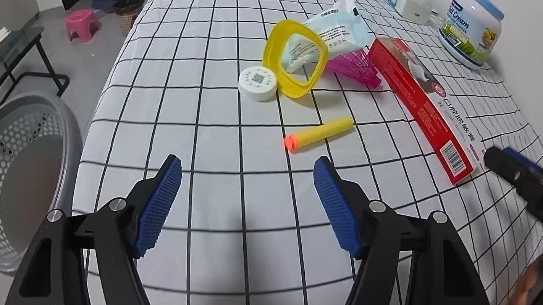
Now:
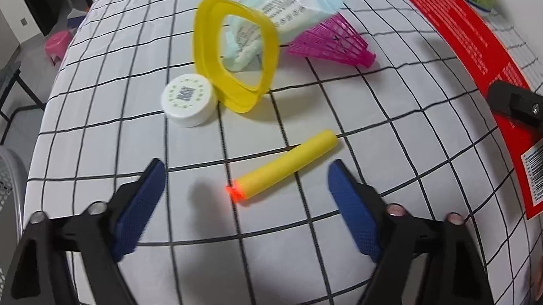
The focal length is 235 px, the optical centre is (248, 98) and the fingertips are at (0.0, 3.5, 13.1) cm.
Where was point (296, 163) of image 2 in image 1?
[326, 132]
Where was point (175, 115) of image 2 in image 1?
[250, 90]
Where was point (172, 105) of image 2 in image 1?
[248, 83]
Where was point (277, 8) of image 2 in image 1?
[327, 37]
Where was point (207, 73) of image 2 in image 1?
[271, 69]
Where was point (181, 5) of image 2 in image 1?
[242, 16]
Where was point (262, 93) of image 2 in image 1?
[308, 88]
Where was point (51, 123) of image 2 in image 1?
[126, 79]
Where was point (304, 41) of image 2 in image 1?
[337, 61]
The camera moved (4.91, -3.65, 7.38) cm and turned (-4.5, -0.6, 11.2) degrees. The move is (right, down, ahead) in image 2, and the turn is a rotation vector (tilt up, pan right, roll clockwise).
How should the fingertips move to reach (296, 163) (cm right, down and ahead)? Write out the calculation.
Same point in image 1: (326, 132)
Lens distortion: small
Without the rotation = (326, 132) rotated by (4.5, 0.6, -11.2) degrees = (332, 98)
Parallax in y = 98 - 163 = -65 px
Pixels from centre = 98 - 98 = 0 px
Depth = (focal length * move down - pixels from centre * move ahead) / parallax = (235 * (-3.65) - 0 * 7.38) / (-65) = (-857.75 - 0) / (-65) = -857.75 / (-65) = 13.2 cm
Right of the camera ~ 2.8 cm
Down from the camera ~ 3.8 cm
From the fingertips = (right, down, depth) - fingertips = (2.8, 3.8, 13.2) - (0.0, 3.5, 13.1) = (2.8, 0.3, 0.1) cm
Would closing now pinch that exact spot? maybe
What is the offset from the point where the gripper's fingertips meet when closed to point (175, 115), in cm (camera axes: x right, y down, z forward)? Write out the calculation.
Same point in image 1: (250, 90)
Lens distortion: small
Without the rotation = (250, 90) rotated by (4.5, 0.6, -11.2) degrees = (249, 71)
Parallax in x = 249 - 175 = 74 px
Pixels from centre = 249 - 248 = 1 px
Depth = (focal length * move right - pixels from centre * move ahead) / parallax = (235 * 4.91 - 1 * 7.38) / 74 = (1153.85 - 7.38) / 74 = 1146.47 / 74 = 15.5 cm
Right of the camera ~ -5.0 cm
Down from the camera ~ 1.1 cm
From the fingertips = (right, down, depth) - fingertips = (-5.0, 1.1, 15.5) - (0.0, 3.5, 13.1) = (-5.0, -2.4, 2.4) cm
Would closing now pinch that exact spot? no
